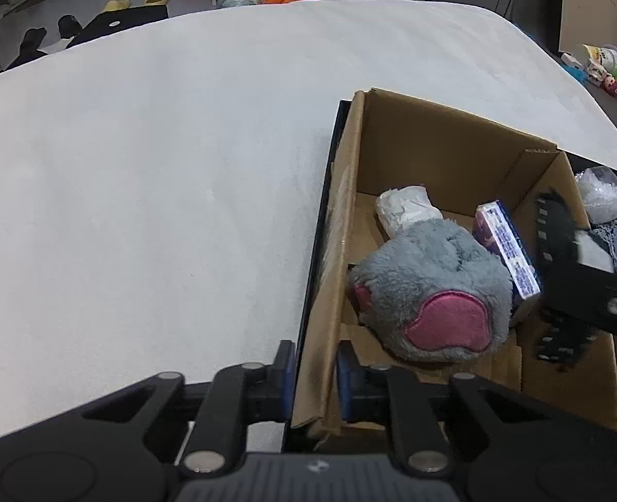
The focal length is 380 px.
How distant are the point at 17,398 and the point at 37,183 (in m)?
0.201

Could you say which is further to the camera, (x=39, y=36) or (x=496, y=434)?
(x=39, y=36)

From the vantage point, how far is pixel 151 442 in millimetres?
67

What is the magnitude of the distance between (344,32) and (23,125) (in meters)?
0.421

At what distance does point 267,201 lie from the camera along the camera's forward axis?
0.290 meters

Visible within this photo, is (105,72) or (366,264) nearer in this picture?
(366,264)

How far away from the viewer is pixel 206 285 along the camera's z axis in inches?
9.83

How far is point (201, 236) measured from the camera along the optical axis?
27.0cm

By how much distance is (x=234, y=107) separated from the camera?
13.77 inches

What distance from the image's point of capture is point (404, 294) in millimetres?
179

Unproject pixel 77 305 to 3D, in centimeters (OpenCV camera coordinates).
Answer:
(-16.5, 3.8, 23.6)

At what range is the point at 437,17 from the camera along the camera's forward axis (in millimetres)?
503

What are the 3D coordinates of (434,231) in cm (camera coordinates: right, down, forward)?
(7.0, -1.1, 20.4)

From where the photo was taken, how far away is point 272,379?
0.103m

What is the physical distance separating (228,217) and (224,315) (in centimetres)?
7.7

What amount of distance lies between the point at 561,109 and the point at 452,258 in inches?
15.00

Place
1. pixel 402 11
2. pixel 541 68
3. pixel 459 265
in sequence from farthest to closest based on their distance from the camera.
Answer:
1. pixel 402 11
2. pixel 541 68
3. pixel 459 265
